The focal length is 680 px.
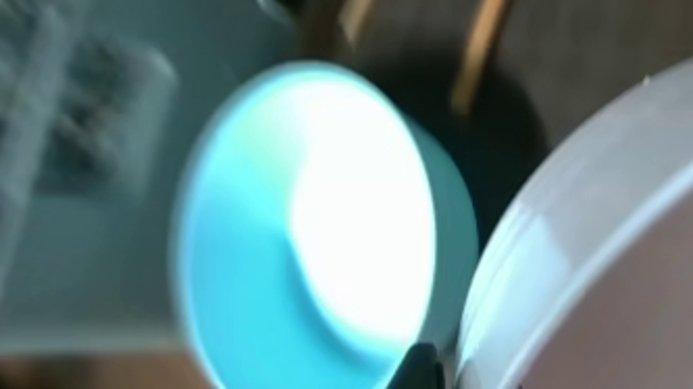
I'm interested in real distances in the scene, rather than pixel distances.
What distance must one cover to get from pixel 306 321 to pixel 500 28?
13.8 centimetres

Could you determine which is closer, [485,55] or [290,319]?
[485,55]

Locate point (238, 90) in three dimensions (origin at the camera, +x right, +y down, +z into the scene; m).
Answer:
(-0.046, -0.046, 0.301)

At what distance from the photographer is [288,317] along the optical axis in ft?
0.911

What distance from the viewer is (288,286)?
0.284 meters

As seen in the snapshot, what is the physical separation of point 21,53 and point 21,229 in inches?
8.73

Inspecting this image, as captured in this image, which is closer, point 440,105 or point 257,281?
point 440,105

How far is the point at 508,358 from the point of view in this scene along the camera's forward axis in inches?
2.83

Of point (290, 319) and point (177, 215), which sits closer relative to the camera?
point (290, 319)

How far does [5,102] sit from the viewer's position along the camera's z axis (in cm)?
43.0

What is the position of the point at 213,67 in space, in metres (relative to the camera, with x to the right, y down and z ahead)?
(-0.054, -0.053, 0.290)

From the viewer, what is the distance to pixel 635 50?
0.205 m

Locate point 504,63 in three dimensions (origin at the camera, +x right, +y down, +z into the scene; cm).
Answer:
(5.7, -4.7, 23.7)

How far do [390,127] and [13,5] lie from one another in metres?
0.337

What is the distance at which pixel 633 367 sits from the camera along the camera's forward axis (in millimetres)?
110

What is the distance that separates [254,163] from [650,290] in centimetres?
19.1

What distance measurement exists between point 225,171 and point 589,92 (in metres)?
0.142

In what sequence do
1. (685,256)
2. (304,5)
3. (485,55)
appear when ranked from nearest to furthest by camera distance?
(685,256)
(485,55)
(304,5)

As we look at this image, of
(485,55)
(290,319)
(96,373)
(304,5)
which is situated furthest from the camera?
(96,373)

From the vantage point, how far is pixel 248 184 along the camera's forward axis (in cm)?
27.8

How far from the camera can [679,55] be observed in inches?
7.67

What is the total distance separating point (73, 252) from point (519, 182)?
6.81 inches

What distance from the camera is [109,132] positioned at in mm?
277
